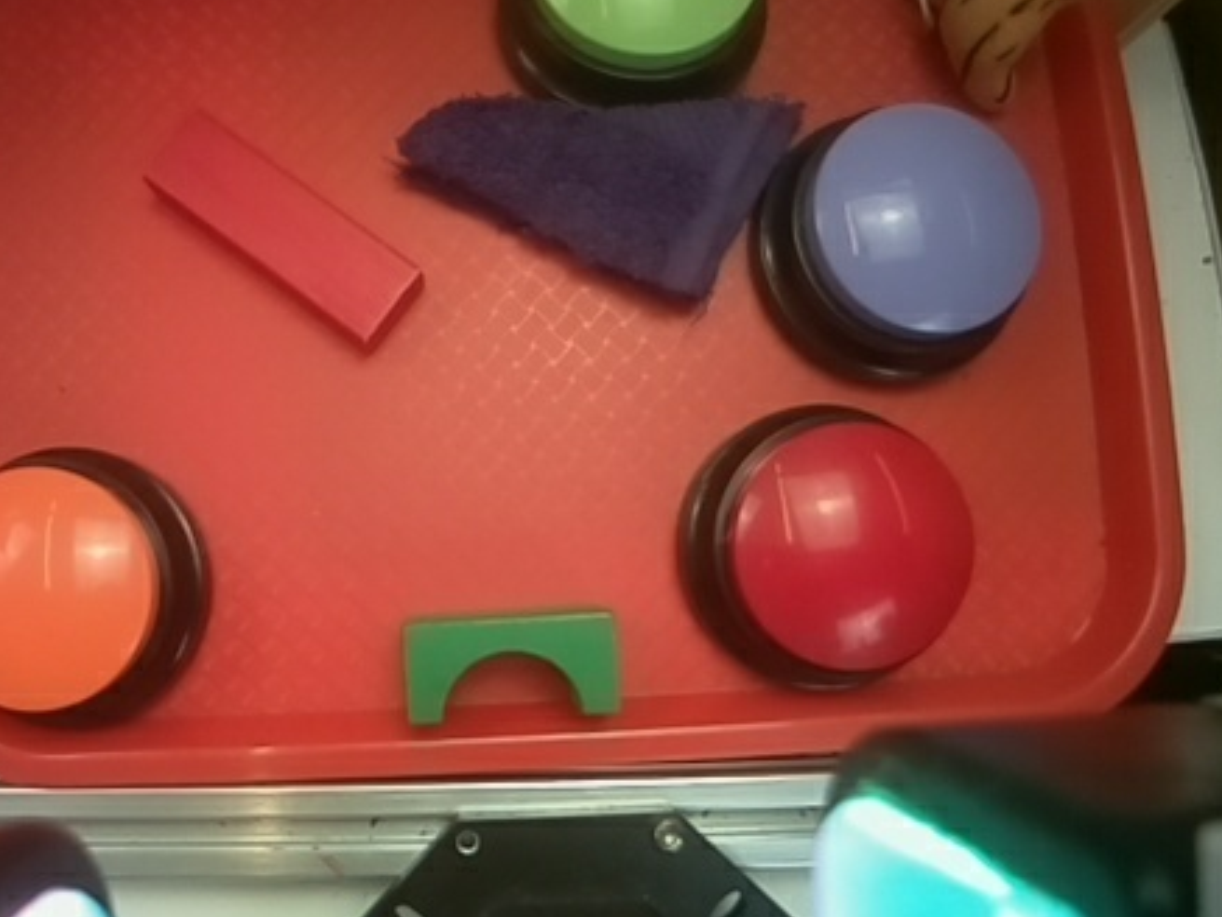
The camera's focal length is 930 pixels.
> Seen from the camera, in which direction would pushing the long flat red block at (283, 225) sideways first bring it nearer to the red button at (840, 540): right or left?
right
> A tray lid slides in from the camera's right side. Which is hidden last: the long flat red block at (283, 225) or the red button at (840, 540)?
the long flat red block
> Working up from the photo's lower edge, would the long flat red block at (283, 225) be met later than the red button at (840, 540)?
yes
